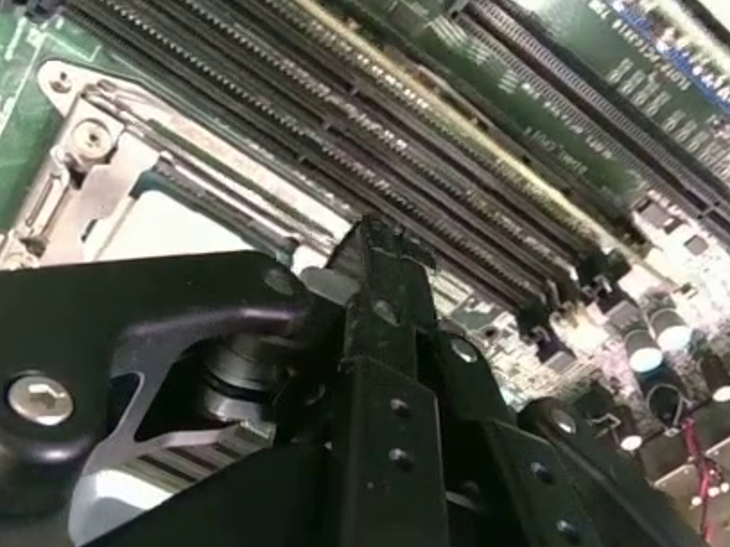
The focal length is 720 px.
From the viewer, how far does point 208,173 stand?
0.167 metres

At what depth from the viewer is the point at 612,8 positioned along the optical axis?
0.147 m

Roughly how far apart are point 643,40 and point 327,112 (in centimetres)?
6.7

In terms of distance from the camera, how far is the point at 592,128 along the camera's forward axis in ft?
0.501

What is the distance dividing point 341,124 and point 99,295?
0.085m

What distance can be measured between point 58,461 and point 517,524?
0.050 m

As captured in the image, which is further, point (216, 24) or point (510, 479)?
point (216, 24)

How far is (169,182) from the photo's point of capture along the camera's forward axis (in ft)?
0.547

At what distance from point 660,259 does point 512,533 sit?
0.116 metres

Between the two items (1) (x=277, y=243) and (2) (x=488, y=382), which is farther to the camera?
(1) (x=277, y=243)

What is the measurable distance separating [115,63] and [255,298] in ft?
0.273

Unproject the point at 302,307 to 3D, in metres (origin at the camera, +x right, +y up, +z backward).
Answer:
(-0.010, -0.005, -0.109)

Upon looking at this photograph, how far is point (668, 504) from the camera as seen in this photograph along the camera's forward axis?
10.7 centimetres

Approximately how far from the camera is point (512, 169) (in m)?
0.167

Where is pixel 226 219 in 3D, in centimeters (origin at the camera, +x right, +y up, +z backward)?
(-3.4, 1.3, -17.2)

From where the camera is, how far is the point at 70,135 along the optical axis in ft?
0.524

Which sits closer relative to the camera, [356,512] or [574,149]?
[356,512]

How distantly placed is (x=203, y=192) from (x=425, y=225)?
2.13 inches

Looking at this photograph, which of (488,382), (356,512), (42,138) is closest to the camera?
(356,512)

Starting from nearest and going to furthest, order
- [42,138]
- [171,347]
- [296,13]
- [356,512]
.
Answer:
[356,512], [171,347], [296,13], [42,138]

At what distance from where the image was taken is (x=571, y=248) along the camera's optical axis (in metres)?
0.177

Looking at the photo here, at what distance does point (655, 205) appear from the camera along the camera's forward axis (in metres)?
0.172

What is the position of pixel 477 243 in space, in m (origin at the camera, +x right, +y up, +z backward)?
(0.027, 0.007, -0.176)
